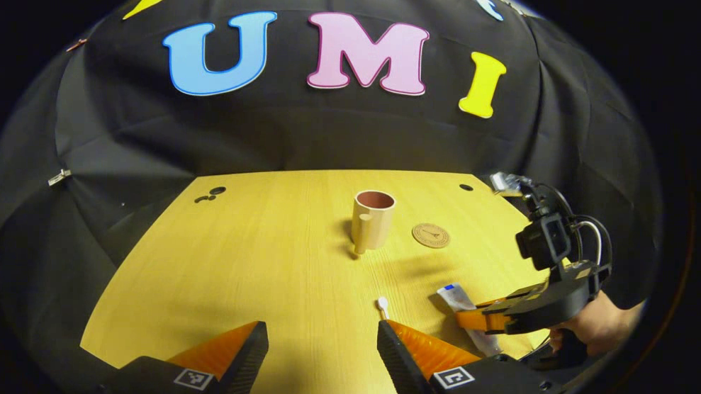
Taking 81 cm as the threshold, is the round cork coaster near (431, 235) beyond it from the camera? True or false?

false

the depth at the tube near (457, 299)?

29.9 cm

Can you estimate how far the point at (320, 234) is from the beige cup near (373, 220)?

12.6 cm

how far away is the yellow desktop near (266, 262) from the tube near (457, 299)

34.0 cm

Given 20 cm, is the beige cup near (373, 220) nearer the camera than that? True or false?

false

